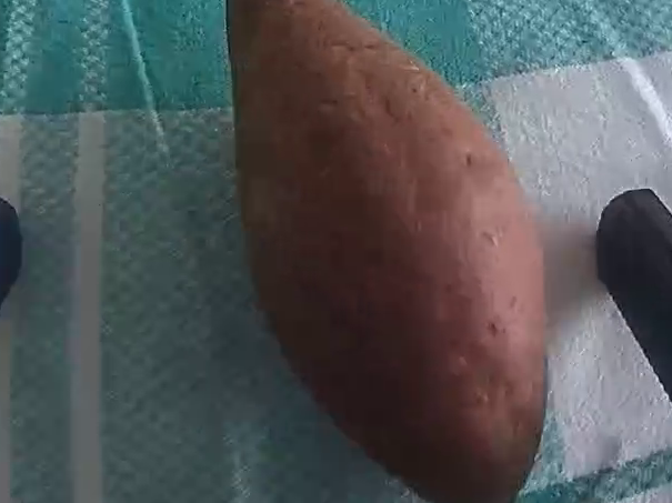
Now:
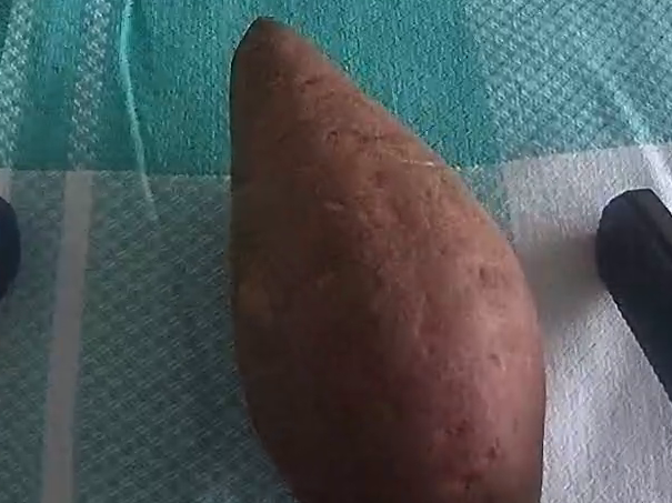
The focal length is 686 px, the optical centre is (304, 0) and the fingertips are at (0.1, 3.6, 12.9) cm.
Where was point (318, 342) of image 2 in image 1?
[322, 225]
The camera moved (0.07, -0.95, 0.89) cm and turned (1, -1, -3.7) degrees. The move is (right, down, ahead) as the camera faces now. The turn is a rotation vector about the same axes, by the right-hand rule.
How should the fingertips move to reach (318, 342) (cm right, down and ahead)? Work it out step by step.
In image 1: (322, 225)
Lens distortion: too large to triangulate
Depth by eye ≈ 7.0 cm
Right of the camera ≈ 0.1 cm
Down from the camera ≈ 3.8 cm
From the fingertips = (right, down, depth) − fingertips = (0.1, 3.8, 7.0) − (0.1, 3.6, 12.9) = (0.0, 0.2, -5.9) cm
Would closing now pinch that exact spot? no
